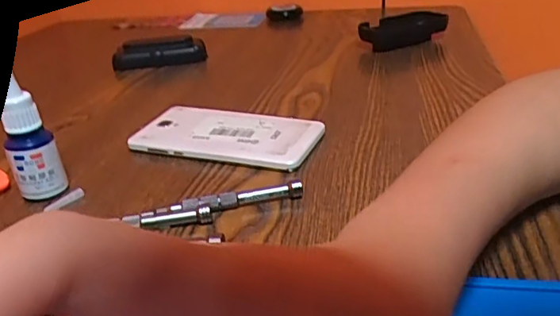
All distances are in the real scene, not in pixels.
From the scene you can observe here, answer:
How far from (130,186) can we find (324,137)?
0.496 ft

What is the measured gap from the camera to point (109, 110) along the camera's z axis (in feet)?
1.602

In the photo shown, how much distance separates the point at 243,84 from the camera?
570 mm

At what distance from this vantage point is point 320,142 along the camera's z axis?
0.392 m

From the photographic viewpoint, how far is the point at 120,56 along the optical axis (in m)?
0.596

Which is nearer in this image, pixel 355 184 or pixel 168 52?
pixel 355 184

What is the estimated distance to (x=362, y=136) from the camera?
0.390 metres

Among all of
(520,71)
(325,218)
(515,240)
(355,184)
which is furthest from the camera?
(520,71)

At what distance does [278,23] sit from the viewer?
0.777 m

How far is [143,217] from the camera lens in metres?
0.297

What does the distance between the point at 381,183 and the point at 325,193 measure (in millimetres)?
37

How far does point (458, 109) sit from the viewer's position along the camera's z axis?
432 mm

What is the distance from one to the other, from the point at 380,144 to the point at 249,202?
0.395 ft

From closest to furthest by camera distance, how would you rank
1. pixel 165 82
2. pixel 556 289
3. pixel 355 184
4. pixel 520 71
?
pixel 556 289 < pixel 355 184 < pixel 520 71 < pixel 165 82

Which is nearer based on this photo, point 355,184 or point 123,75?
point 355,184

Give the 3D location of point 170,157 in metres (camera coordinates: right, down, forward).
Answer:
(-0.084, 0.000, 0.384)

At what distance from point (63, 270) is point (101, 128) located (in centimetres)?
39.3

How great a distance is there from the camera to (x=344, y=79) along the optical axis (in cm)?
51.2

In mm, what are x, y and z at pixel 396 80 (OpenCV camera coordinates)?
(117, -77, 505)

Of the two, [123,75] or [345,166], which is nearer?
[345,166]

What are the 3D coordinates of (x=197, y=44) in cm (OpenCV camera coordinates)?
(-10.3, -14.3, 63.6)

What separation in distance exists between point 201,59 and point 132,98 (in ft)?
0.396

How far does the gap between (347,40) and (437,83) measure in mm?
216
